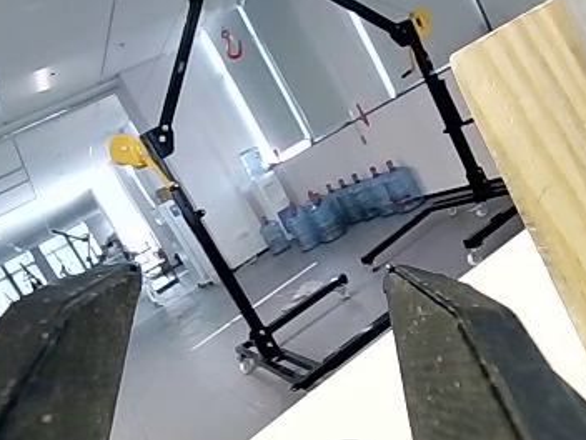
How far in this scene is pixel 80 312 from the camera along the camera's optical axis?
0.236ft

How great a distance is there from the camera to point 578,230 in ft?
0.464

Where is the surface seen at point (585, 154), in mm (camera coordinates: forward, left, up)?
(135, -76, 17)

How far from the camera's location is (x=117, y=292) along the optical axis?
8.7cm

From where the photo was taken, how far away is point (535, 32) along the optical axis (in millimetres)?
136

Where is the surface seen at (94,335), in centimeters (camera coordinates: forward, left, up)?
(7.7, 3.1, -1.8)

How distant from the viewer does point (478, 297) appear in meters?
0.078

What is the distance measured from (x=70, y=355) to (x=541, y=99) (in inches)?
5.11

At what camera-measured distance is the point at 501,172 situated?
0.495 ft

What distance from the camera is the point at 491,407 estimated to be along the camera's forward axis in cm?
6.1

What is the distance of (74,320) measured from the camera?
0.229 ft

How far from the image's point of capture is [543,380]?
0.062 metres

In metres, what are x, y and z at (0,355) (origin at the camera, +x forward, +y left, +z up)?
(0.060, 0.036, -0.017)
